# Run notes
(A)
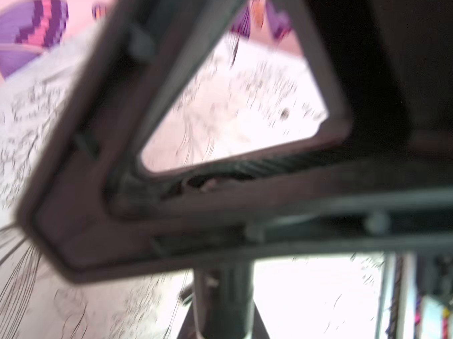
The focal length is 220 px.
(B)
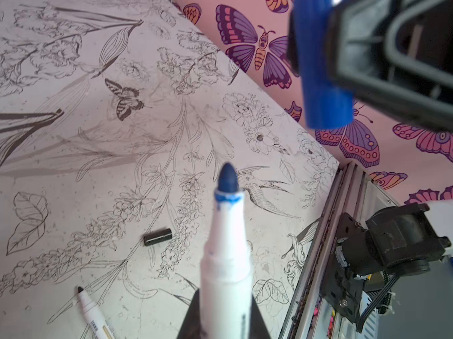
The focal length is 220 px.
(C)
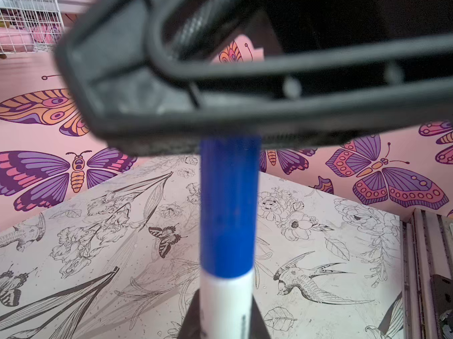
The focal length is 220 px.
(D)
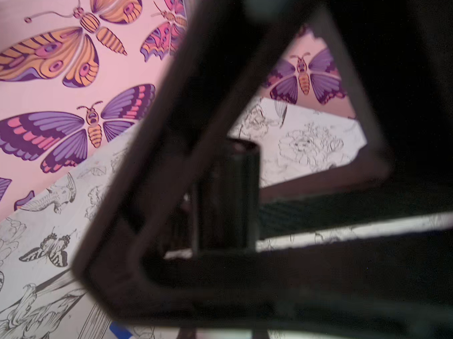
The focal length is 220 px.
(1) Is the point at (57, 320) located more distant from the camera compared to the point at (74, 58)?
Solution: No
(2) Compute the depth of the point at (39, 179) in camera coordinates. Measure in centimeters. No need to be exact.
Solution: 49
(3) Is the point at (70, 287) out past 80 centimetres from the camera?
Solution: No
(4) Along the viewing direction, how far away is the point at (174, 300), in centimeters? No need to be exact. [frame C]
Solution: 35
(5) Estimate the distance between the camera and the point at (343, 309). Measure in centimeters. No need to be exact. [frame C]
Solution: 34
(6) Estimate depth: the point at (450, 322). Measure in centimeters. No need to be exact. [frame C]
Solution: 31
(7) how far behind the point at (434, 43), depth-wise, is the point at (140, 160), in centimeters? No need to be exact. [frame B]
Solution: 26
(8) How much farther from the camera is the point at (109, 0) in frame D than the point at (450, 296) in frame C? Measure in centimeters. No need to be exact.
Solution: 14
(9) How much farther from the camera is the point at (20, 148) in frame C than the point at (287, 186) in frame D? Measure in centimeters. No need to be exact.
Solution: 41
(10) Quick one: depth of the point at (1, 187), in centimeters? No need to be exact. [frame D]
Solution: 44
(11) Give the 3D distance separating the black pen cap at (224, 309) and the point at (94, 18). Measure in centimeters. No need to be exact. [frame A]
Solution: 70
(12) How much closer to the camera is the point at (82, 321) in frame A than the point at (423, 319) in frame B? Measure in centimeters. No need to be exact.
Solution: 19
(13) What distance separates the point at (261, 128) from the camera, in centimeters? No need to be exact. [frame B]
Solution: 53
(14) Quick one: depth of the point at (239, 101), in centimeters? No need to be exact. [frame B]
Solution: 55
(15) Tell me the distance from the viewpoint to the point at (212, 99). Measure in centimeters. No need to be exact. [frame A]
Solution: 43
